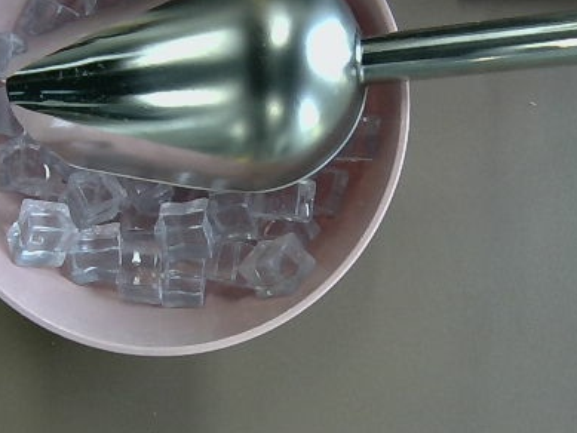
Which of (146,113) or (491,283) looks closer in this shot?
(146,113)

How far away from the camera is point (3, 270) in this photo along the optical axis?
285mm

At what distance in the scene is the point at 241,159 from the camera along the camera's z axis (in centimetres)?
27.5

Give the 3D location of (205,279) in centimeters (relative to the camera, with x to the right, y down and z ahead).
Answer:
(-3.9, 2.9, 31.8)

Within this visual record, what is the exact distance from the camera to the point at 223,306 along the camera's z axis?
31.7cm

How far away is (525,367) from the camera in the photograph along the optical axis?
368 mm

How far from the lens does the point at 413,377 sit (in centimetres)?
36.7

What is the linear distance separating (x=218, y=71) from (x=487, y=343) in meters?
0.21

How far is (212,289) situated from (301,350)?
0.07 meters

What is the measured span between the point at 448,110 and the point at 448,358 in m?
0.13

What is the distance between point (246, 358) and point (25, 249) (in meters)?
0.13

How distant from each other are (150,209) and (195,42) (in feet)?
0.28

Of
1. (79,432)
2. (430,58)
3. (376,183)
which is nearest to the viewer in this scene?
(430,58)

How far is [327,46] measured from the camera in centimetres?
26.0

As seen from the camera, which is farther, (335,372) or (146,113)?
(335,372)

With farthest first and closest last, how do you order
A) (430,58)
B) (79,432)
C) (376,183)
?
(79,432), (376,183), (430,58)

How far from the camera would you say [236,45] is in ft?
0.86

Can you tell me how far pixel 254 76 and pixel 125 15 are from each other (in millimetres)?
65

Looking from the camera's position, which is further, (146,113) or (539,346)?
(539,346)

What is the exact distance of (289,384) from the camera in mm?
366

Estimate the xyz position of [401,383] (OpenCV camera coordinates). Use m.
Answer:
(0.060, 0.089, 0.367)

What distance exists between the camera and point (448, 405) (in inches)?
14.42

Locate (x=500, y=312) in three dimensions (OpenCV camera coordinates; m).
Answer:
(0.113, 0.051, 0.370)
